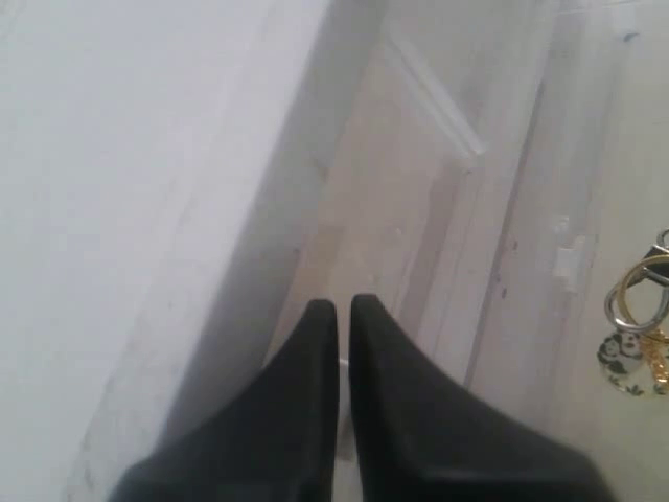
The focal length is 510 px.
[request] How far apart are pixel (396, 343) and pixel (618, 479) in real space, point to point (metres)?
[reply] 0.211 m
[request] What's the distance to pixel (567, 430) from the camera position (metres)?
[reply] 0.248 m
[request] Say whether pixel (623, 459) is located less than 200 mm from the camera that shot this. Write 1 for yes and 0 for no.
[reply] 0
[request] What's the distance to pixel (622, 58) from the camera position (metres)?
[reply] 0.295 m
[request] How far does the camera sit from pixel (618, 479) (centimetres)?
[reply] 23.7 cm
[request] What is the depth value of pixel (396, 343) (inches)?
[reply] 3.6 in
